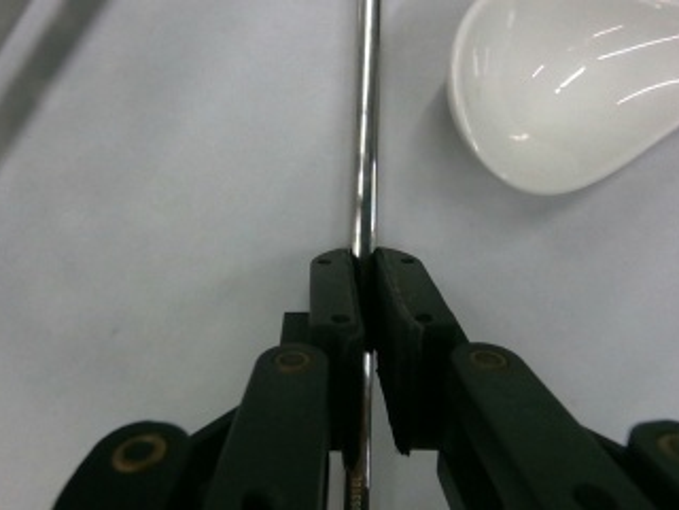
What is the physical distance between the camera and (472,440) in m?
0.061

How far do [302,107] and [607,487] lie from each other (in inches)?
3.46

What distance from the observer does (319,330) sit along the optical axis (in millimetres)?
73

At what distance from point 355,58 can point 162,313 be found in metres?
0.073

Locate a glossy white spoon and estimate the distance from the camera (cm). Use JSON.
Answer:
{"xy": [607, 90], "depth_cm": 10.2}

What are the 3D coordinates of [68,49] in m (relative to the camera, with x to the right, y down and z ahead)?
(-0.059, -0.045, 0.098)

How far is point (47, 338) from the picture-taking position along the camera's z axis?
104 millimetres

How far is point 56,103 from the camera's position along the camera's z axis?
99mm

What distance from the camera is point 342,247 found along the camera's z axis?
0.105 m

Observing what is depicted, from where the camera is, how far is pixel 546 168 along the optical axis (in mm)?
93

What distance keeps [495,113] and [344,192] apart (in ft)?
0.118

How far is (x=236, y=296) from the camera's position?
0.107 metres

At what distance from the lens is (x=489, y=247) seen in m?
0.111

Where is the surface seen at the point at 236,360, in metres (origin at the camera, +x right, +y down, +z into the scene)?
(-0.025, 0.025, 0.109)

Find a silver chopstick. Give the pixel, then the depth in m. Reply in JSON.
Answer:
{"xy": [363, 128], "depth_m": 0.105}

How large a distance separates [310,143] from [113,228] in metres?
0.049
